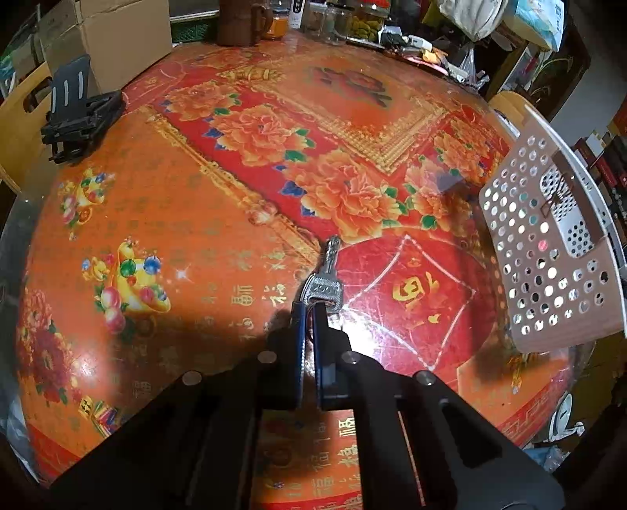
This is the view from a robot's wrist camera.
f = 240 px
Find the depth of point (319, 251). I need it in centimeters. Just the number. 16.4
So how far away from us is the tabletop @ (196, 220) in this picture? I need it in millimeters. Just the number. 159
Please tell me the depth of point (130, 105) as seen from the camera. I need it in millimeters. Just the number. 212
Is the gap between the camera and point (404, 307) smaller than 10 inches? yes
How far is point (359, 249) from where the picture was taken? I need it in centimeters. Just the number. 17.0
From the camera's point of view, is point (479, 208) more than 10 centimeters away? yes
